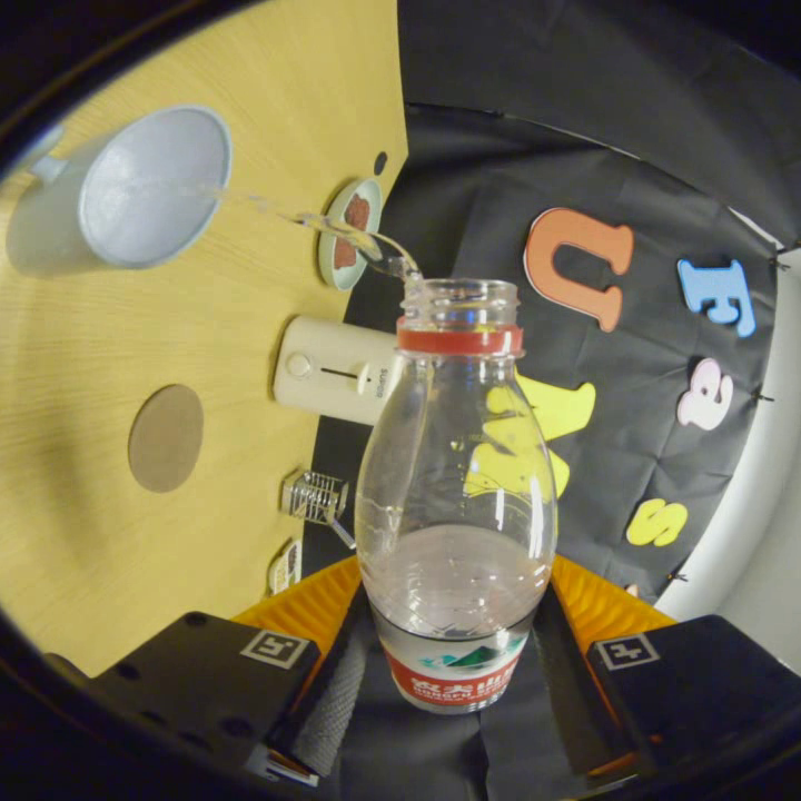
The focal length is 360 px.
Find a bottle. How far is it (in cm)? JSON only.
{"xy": [457, 532], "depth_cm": 8.8}
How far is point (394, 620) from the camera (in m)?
0.095
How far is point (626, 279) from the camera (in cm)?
82.8
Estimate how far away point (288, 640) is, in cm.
6.5
